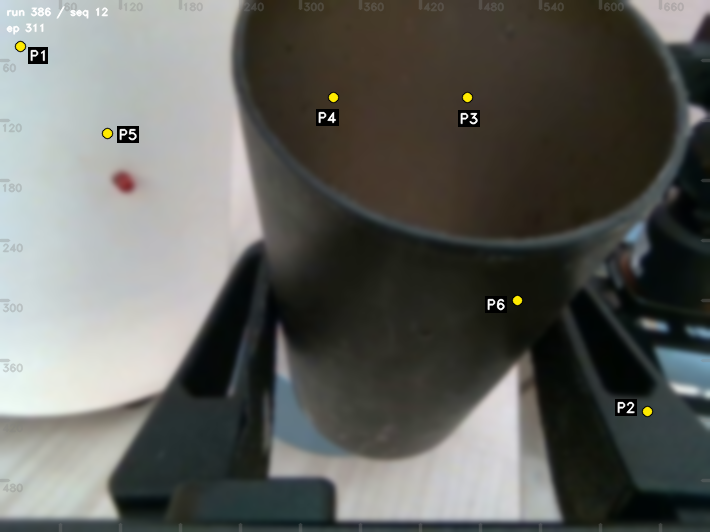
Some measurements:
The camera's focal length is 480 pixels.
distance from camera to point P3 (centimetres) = 15
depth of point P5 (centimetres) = 14
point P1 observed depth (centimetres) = 12
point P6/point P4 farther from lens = point P4
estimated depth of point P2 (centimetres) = 10
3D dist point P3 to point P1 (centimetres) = 12
